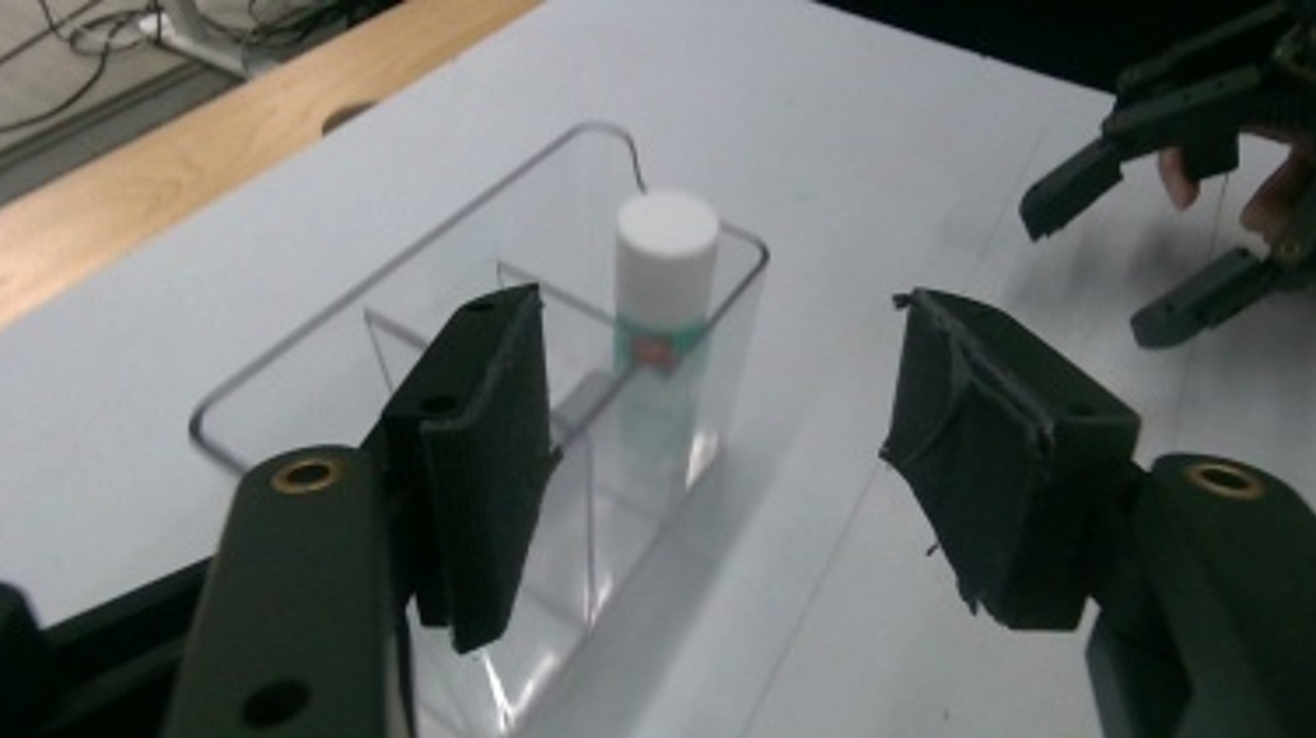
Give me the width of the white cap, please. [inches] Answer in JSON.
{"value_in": 1.0}
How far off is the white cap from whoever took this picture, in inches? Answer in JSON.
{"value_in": 7.4}
